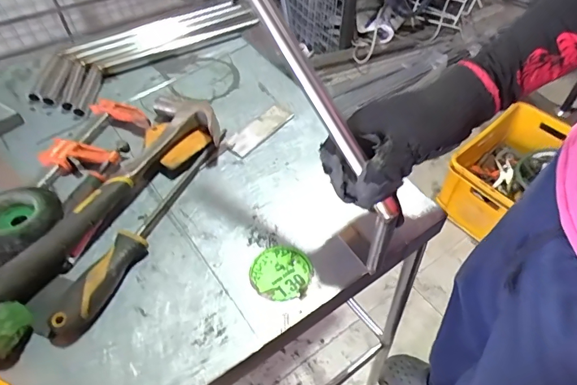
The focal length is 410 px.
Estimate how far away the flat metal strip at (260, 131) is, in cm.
56.3
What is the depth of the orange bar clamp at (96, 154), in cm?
51.2
